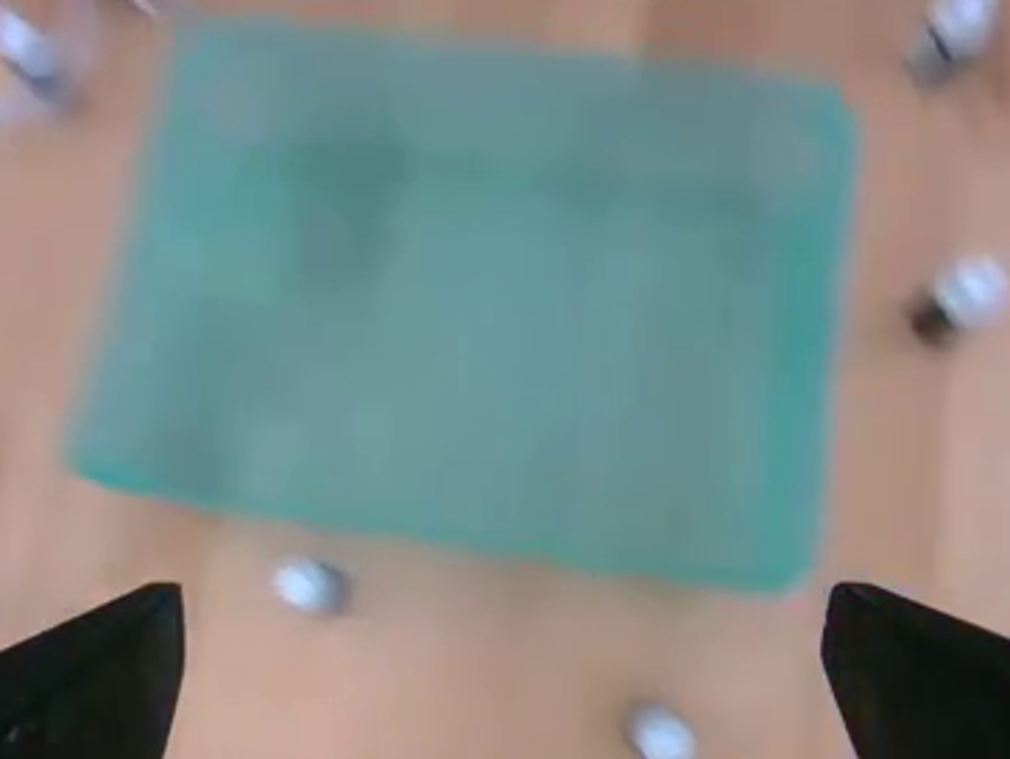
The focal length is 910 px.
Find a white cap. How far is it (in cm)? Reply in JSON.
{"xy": [969, 291], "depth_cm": 32.8}
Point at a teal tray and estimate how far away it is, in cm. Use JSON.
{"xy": [467, 339], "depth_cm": 37.6}
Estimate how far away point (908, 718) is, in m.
0.090
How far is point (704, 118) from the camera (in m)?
0.389
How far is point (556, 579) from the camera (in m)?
0.355
